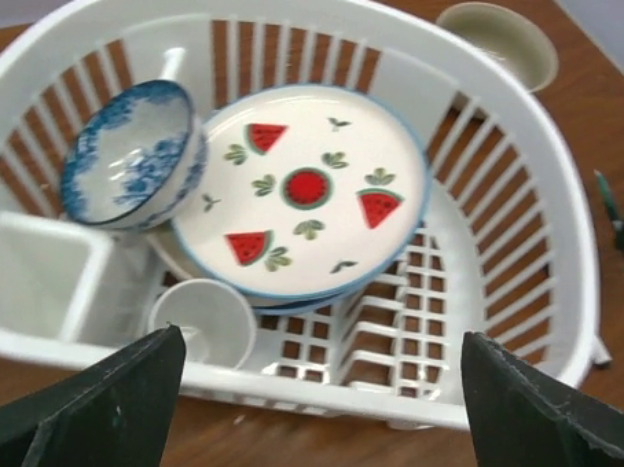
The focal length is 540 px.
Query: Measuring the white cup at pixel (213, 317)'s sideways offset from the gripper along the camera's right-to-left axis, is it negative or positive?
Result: positive
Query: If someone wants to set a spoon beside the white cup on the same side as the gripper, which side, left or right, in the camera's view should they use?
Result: right
